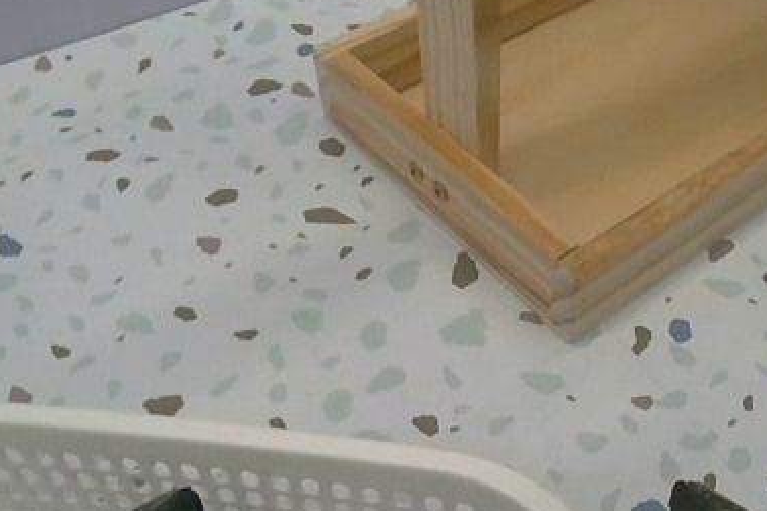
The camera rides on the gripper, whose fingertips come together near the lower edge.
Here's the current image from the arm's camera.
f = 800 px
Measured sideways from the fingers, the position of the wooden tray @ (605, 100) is 9.3 centimetres right.
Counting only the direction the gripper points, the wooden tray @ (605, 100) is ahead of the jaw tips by 39.6 centimetres.
